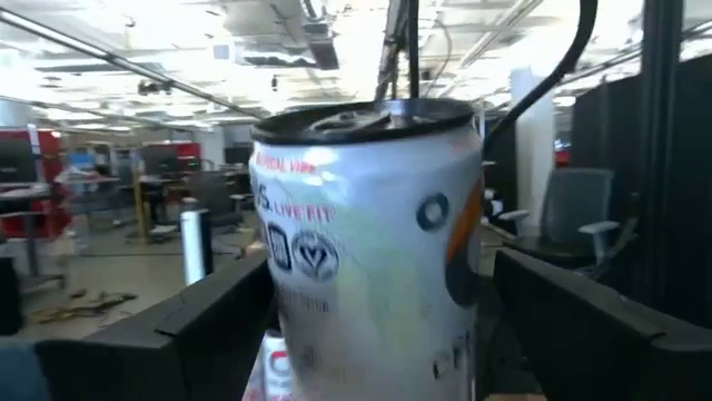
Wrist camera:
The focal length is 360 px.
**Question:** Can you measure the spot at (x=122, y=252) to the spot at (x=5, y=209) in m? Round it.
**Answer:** 1.5 meters.

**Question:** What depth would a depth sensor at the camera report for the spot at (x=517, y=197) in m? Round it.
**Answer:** 3.9 meters.

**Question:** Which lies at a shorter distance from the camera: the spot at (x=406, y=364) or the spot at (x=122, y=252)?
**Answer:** The spot at (x=406, y=364).

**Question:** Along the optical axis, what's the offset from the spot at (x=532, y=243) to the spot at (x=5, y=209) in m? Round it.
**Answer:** 0.8 meters.

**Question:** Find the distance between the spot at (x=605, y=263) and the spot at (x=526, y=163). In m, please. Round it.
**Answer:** 3.6 meters.

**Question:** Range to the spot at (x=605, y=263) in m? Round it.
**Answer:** 0.5 meters.

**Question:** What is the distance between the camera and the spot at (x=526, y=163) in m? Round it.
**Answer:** 3.8 meters.

